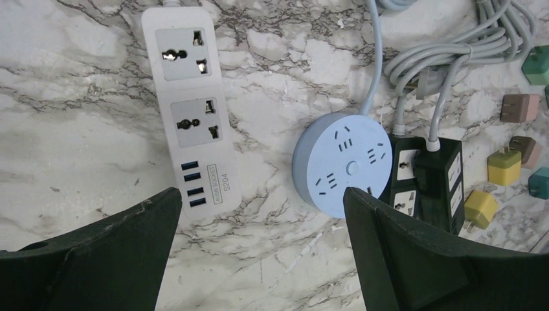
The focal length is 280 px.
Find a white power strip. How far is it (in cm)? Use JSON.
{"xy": [178, 27], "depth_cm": 19.3}
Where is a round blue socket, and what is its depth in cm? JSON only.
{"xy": [342, 153], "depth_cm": 27.6}
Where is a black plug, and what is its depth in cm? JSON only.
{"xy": [437, 165], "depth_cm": 29.2}
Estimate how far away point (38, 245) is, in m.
0.08
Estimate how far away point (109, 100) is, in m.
0.21
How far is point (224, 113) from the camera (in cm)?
21.9
